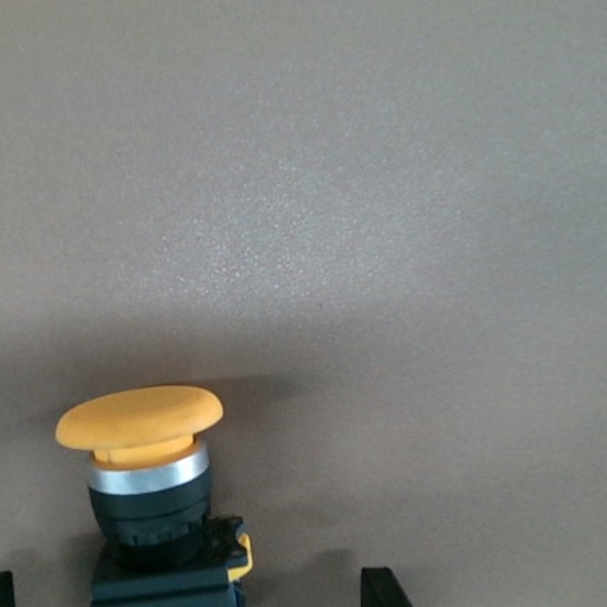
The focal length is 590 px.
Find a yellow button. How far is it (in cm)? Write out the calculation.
Location: (134, 428)
Opposite edges: (56, 436), (219, 420)
Size in the image = √((219 - 56)² + (436 - 420)²) = 164 px
Actual size ≈ 3.9 cm
Depth = focal length × actual size / size in the image = 590 × 3.9 / 164 = 14.0 cm
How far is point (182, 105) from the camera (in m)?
0.15
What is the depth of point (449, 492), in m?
0.16
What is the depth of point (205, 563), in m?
0.14
